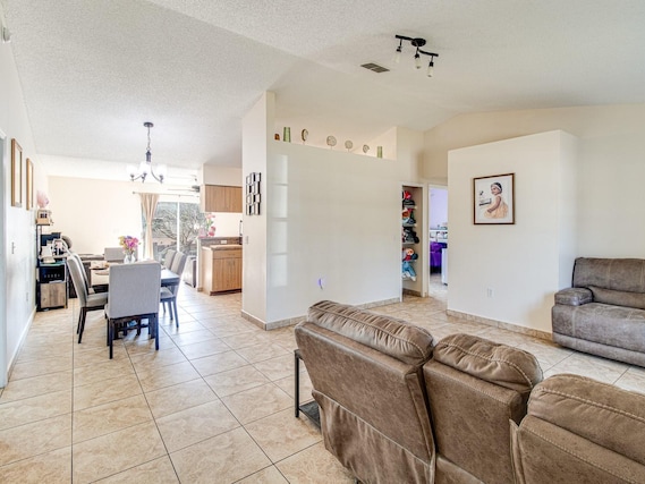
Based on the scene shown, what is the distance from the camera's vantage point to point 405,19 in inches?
107

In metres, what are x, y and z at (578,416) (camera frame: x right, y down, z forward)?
(0.64, 0.44, 0.83)

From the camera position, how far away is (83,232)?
849 centimetres

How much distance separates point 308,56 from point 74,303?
5.59 meters

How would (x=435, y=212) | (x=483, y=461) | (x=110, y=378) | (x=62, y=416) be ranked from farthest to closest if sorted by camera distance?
(x=435, y=212) → (x=110, y=378) → (x=62, y=416) → (x=483, y=461)

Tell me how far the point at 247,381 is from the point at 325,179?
2.91 meters

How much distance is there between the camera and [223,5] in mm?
2640

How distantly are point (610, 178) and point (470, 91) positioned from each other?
6.46 feet

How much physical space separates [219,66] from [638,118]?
471 cm

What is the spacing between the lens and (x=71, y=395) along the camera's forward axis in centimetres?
276

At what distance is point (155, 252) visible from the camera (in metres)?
9.36

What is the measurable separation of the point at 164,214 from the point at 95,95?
5674 mm

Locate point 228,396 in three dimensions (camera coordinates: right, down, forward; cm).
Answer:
(-73, 120, 271)

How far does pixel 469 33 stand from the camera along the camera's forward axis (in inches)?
111

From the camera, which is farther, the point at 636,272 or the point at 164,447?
the point at 636,272

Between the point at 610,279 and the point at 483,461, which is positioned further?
the point at 610,279

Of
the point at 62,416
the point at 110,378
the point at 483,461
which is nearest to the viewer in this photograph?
the point at 483,461

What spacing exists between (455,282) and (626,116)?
2.84m

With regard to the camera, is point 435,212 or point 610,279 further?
point 435,212

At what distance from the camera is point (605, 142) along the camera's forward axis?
4.00 meters

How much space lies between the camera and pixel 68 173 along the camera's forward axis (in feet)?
26.8

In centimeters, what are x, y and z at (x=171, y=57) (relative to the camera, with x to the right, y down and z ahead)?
(-147, -181, 341)

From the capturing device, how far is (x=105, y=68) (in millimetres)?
3572
